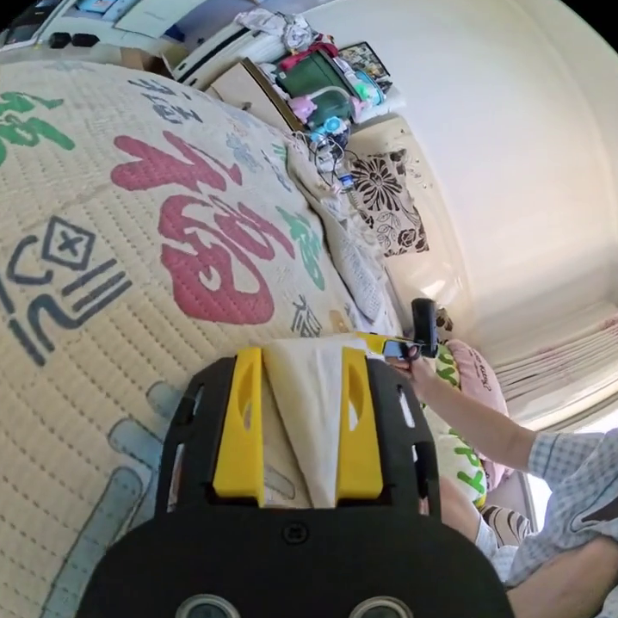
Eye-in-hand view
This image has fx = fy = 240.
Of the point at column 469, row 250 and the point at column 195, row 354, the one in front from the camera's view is the point at column 195, row 354.
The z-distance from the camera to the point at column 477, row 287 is 167.4 centimeters.
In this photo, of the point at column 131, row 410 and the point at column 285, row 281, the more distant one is the point at column 285, row 281.
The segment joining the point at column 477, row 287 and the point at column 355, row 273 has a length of 166.2 centimeters.
